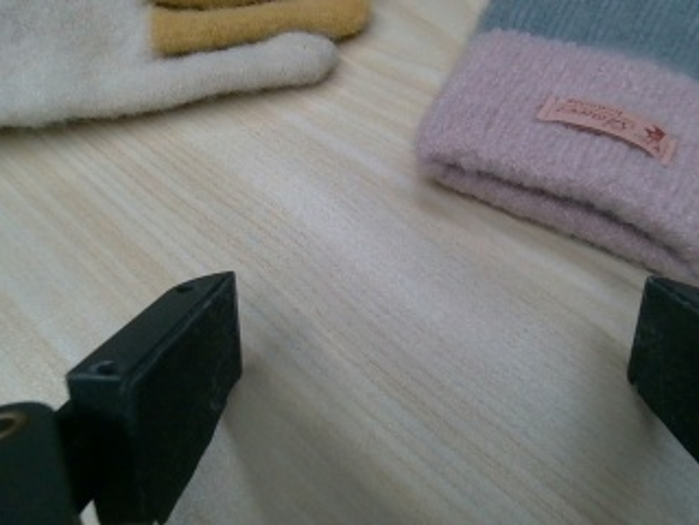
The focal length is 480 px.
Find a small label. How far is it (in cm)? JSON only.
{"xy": [601, 119], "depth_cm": 11.2}
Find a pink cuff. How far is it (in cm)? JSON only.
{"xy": [676, 213], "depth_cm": 9.9}
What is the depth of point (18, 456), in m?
0.05
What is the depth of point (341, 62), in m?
0.15
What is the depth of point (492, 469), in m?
0.09
